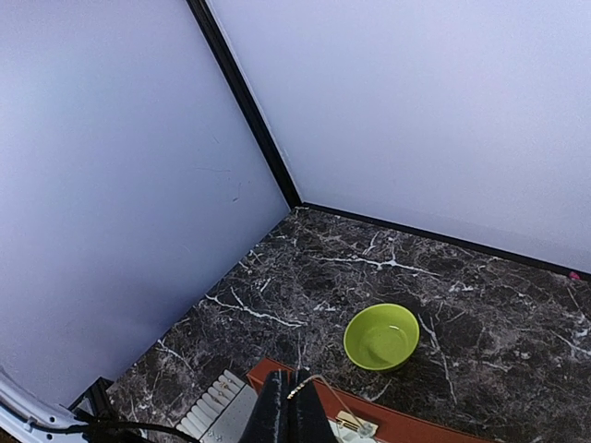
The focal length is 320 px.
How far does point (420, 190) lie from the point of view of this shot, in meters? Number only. 0.581
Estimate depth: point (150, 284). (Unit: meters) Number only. 0.696
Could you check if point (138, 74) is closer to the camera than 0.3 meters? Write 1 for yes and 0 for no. 0
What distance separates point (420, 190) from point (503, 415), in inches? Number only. 16.9
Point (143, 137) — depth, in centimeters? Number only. 62.1
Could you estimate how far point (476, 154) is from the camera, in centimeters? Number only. 44.5
